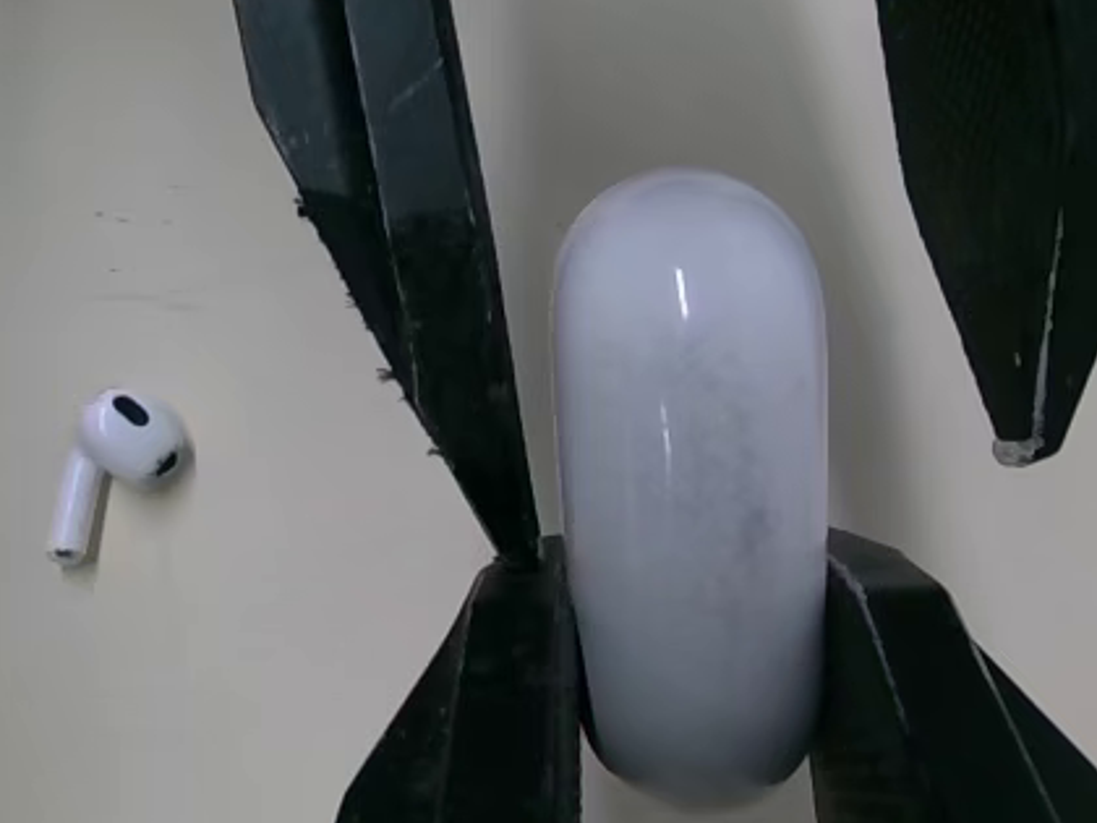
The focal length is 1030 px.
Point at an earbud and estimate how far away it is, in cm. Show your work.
Pixel: (134, 442)
Endpoints: (53, 520), (165, 407)
Apparent size = √((165 - 53)² + (520 - 407)²) = 159 px
Actual size ≈ 2.6 cm
Depth = focal length · actual size / apparent size = 1030 · 2.6 / 159 = 16.8 cm
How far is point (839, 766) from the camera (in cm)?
7.8
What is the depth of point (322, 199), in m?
0.076
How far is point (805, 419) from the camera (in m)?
0.079
